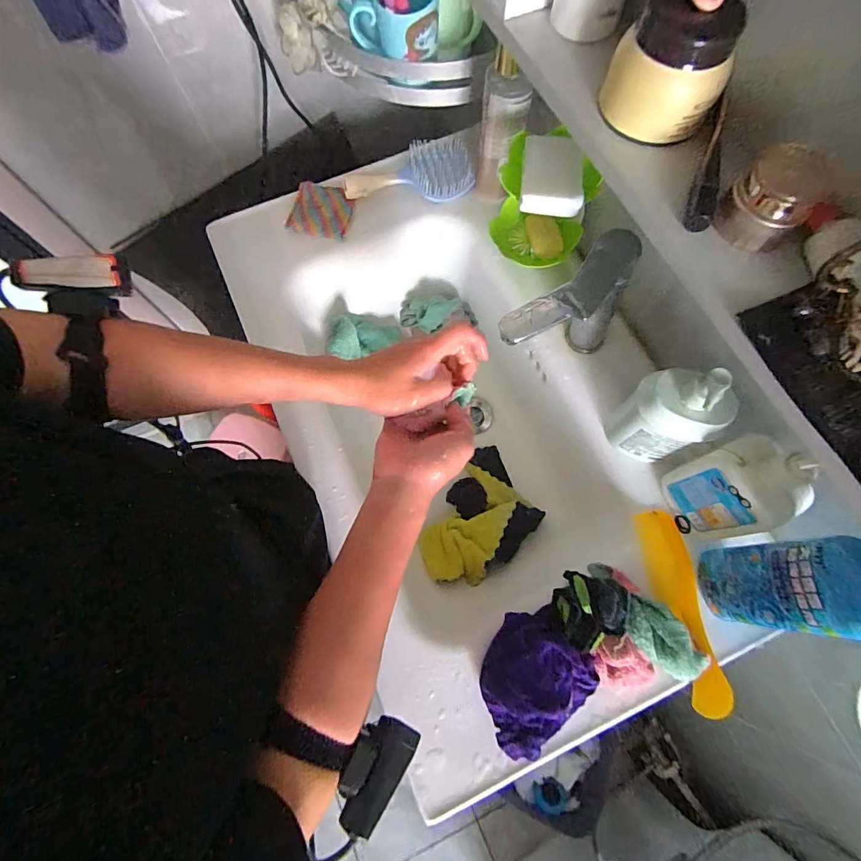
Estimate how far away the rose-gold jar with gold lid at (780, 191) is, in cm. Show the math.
Endpoints: (816, 152), (729, 243)
True size ≈ 8.3 cm
Apparent size = √((816 - 729)² + (243 - 152)²) = 126 px
Focal length ≈ 440 px
Depth = focal length × true size / apparent size = 440 × 8.3 / 126 = 29.0 cm
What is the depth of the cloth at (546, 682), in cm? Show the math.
Endpoints: (588, 654), (503, 751)
True size ≈ 12.9 cm
Apparent size = √((588 - 503)² + (751 - 654)²) = 129 px
Depth = focal length × true size / apparent size = 440 × 12.9 / 129 = 44.0 cm
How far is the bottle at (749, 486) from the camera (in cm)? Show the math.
Endpoints: (680, 531), (818, 465)
True size ≈ 15.2 cm
Apparent size = √((818 - 680)² + (531 - 465)²) = 153 px
Depth = focal length × true size / apparent size = 440 × 15.2 / 153 = 43.7 cm
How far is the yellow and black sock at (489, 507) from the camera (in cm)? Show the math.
Endpoints: (507, 472), (433, 581)
True size ≈ 18.2 cm
Apparent size = √((507 - 433)² + (581 - 472)²) = 132 px
Depth = focal length × true size / apparent size = 440 × 18.2 / 132 = 60.7 cm
